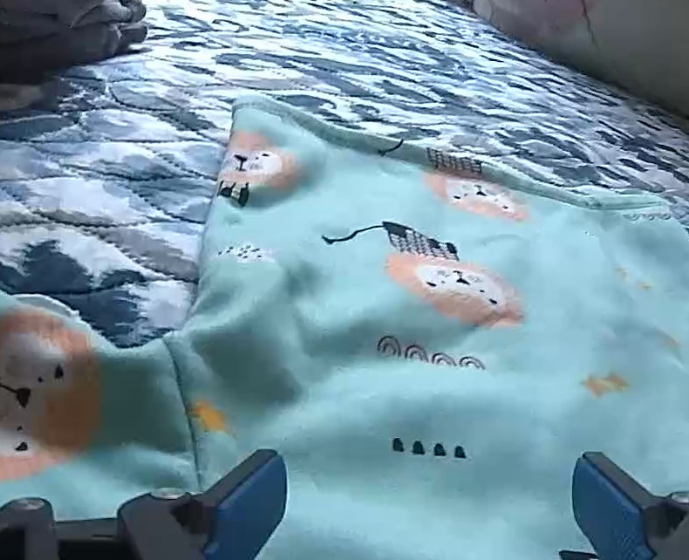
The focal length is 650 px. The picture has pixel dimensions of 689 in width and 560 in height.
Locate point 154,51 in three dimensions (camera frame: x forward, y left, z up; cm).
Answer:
(46.6, 14.9, 17.4)

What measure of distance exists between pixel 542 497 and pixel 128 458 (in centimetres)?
13.3

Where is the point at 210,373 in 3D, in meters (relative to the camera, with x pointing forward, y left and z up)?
(0.200, 0.042, -0.029)

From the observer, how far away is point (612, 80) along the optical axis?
0.880 meters

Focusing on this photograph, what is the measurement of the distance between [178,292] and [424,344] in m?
0.099

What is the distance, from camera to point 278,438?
195 mm

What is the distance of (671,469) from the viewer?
0.229m

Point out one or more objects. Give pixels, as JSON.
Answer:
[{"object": "bed", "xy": [342, 42]}]

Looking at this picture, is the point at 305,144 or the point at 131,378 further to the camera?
the point at 305,144

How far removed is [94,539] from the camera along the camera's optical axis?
3.43 inches

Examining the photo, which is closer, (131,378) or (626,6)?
(131,378)

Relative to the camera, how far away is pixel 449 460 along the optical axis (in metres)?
0.207

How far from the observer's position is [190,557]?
79 mm

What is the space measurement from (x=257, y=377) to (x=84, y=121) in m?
0.221

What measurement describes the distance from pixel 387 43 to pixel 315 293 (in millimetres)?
492

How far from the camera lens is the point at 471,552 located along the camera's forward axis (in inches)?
6.92

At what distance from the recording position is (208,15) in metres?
0.584

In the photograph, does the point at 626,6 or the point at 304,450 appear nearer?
the point at 304,450
